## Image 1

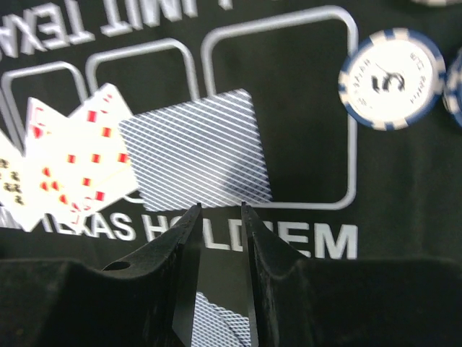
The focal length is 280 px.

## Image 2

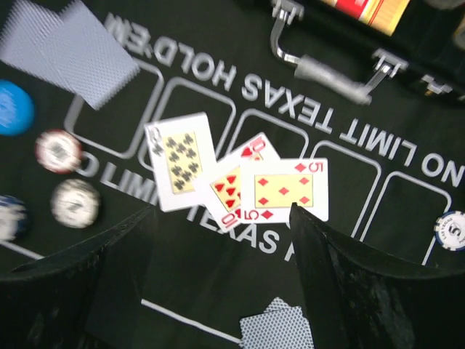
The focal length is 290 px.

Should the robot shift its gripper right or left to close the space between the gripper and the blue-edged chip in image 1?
right
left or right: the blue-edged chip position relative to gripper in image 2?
left
